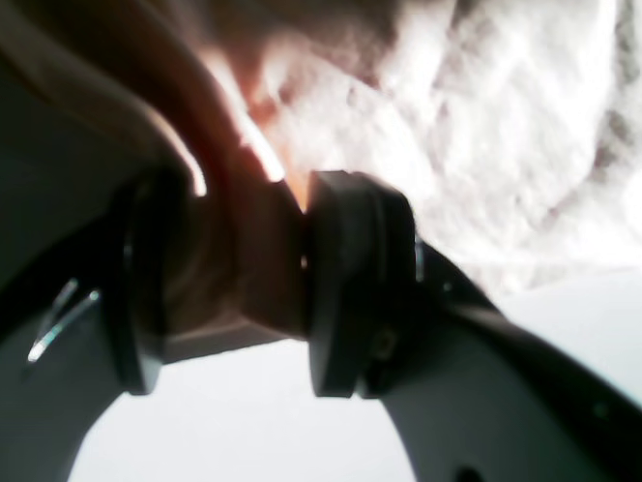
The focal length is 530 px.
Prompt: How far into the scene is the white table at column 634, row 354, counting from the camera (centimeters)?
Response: 16.1 centimeters

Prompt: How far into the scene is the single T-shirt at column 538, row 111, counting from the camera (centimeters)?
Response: 16.0 centimeters

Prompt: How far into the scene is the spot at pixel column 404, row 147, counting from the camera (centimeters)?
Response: 14.4 centimeters

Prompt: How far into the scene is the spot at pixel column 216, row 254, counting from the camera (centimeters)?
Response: 11.4 centimeters

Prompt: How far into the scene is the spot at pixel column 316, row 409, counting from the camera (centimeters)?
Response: 12.7 centimeters

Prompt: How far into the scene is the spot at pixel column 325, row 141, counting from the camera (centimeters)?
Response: 13.6 centimeters

